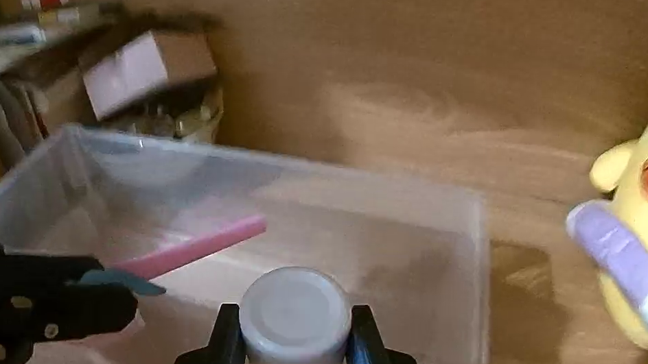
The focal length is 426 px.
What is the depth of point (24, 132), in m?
0.26
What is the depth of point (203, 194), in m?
0.25
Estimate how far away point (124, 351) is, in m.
0.21
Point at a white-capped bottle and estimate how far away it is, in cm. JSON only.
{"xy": [295, 328], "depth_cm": 10.2}
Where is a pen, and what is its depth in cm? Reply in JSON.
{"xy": [197, 250], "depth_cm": 17.3}
